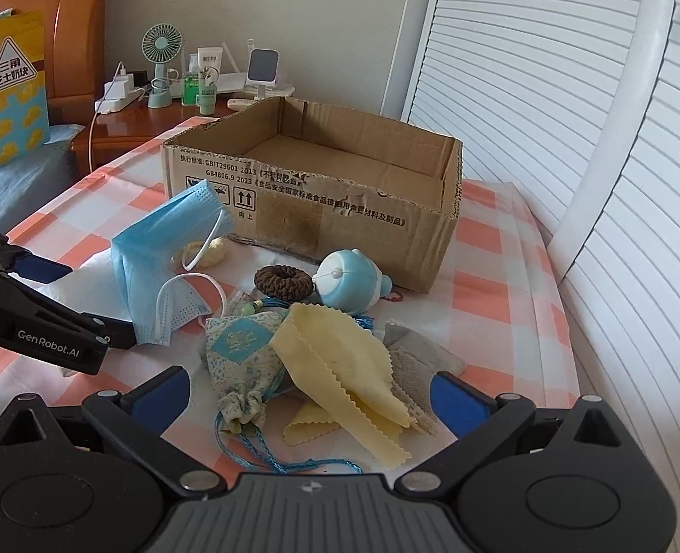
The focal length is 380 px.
Identify whichever of the surface at <609, 209> and the surface at <332, 305> lies farther from the camera.
the surface at <609, 209>
Looking at this photo, is the surface at <378, 213> farther from the camera than the surface at <427, 49>? Answer yes or no.
no
Tell me the depth offset from the surface at <402, 442> to the surface at <304, 127>.
roughly 28.5 cm
